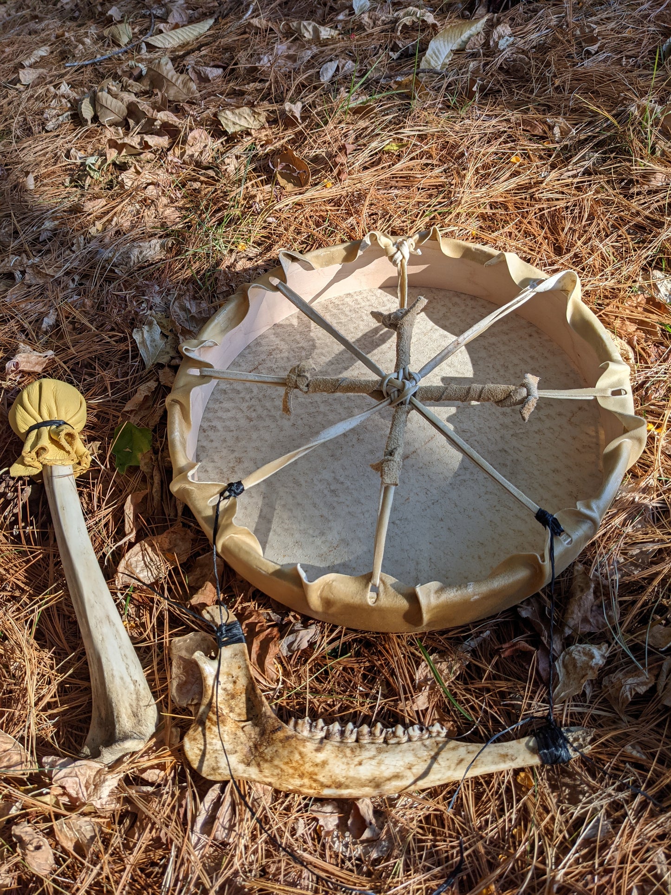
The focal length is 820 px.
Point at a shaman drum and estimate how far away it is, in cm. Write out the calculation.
Position in the image: (401, 429)
Endpoints: (172, 444), (637, 419)
Size in the image = sqrt((637 - 172)^2 + (444 - 419)^2) = 466 px
True size: about 29.4 cm
Depth = focal length * true size / size in the image = 820 * 29.4 / 466 = 51.7 cm
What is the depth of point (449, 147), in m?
0.691
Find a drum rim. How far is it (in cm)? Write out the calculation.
Position in the image: (392, 592)
Endpoints: (173, 489), (642, 449)
Size in the image = sqrt((642 - 173)^2 + (489 - 449)^2) = 471 px
True size: about 25.9 cm
Depth = focal length * true size / size in the image = 820 * 25.9 / 471 = 45.1 cm
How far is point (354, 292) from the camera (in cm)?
60.6
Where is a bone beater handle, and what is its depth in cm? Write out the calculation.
Position in the image: (99, 633)
Endpoints: (56, 466), (132, 751)
Size in the image = sqrt((132 - 56)^2 + (751 - 466)^2) = 295 px
True size: about 16.6 cm
Depth = focal length * true size / size in the image = 820 * 16.6 / 295 = 46.1 cm
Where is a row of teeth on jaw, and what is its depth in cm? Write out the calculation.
Position in the image: (364, 732)
Endpoints: (289, 728), (446, 735)
Size in the image = sqrt((446 - 289)^2 + (735 - 728)^2) = 157 px
True size: about 8.4 cm
Depth = focal length * true size / size in the image = 820 * 8.4 / 157 = 43.9 cm
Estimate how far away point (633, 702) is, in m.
0.453
